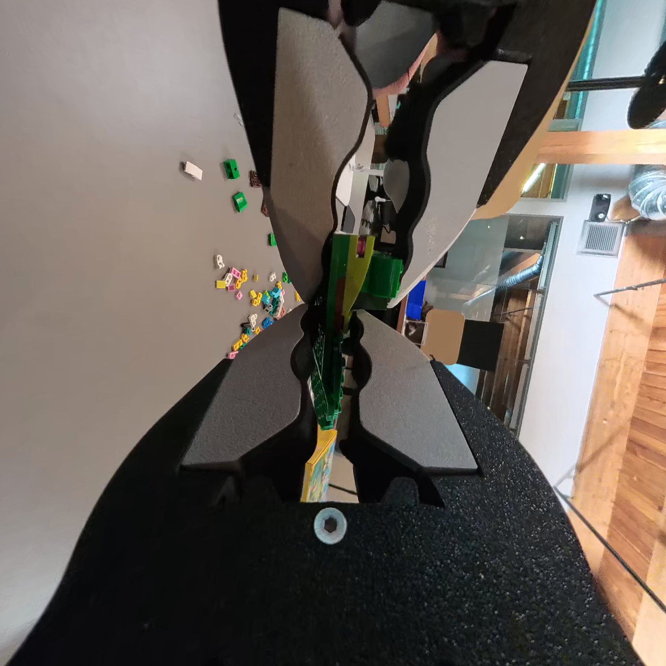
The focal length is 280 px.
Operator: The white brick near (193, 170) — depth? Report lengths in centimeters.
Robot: 23.9
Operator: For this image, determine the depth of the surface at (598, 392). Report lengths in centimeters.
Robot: 328.6
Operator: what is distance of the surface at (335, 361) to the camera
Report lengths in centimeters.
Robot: 12.1
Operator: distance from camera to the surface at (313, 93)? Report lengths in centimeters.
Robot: 7.8
